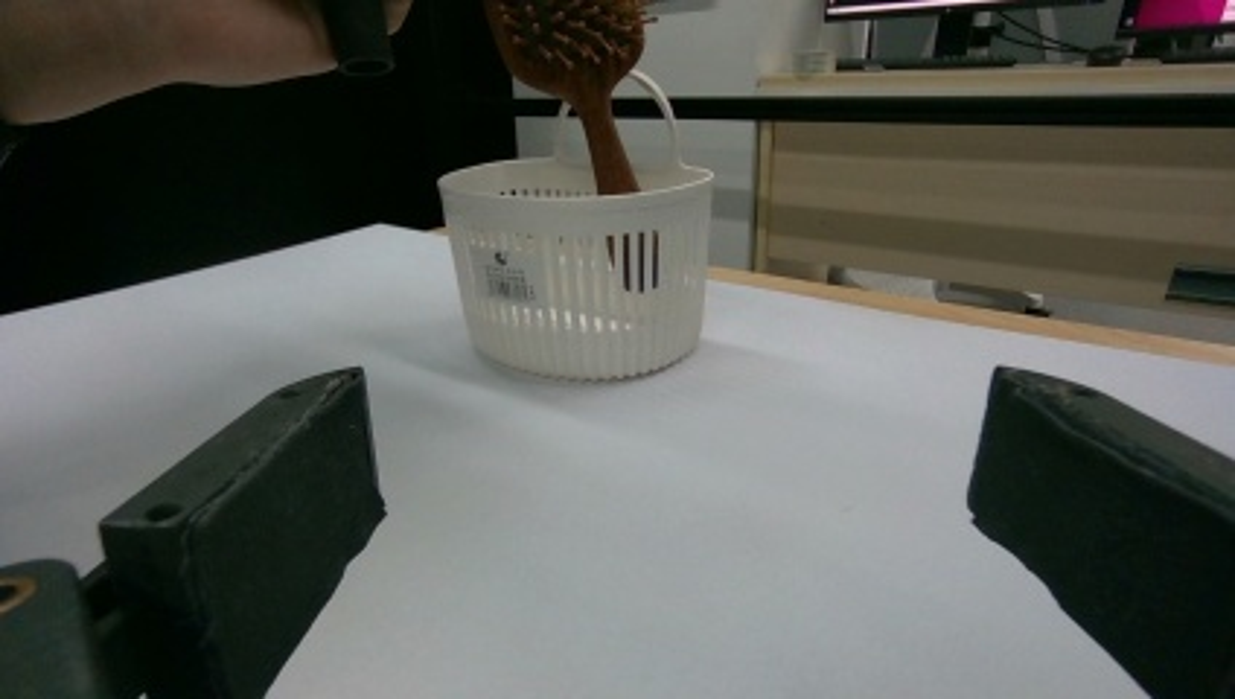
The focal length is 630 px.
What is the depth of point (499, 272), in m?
0.33
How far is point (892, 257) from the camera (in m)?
1.42
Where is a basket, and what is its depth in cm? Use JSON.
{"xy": [581, 266], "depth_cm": 31.4}
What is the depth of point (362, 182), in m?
1.28
